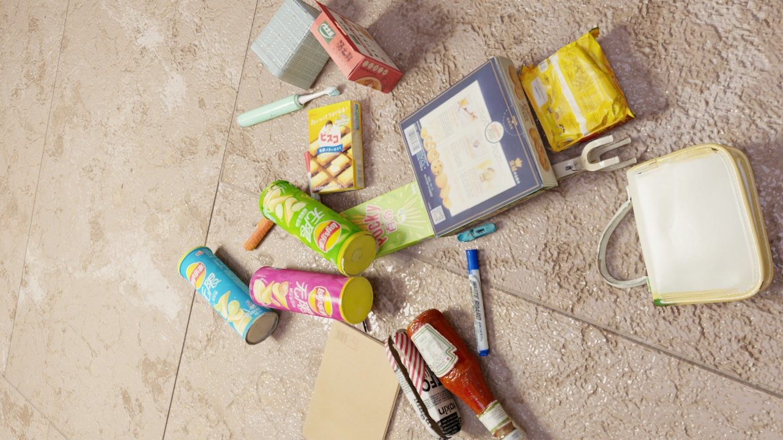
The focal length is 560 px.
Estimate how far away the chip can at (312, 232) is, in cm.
86.6
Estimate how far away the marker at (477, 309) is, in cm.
77.0
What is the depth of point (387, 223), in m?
0.83
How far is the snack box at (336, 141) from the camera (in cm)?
90.0
